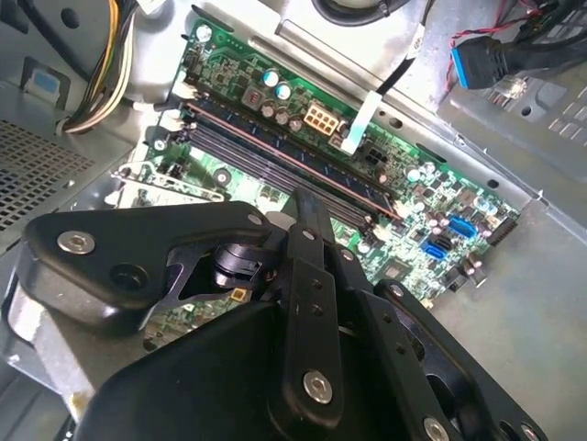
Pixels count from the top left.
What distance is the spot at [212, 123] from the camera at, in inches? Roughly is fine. 9 in
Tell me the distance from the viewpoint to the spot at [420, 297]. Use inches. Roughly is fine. 11 in
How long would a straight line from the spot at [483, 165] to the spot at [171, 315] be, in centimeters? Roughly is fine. 27 cm
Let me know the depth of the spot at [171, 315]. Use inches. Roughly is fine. 12 in
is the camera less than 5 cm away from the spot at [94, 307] nope
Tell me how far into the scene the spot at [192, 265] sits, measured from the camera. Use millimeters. 97 mm
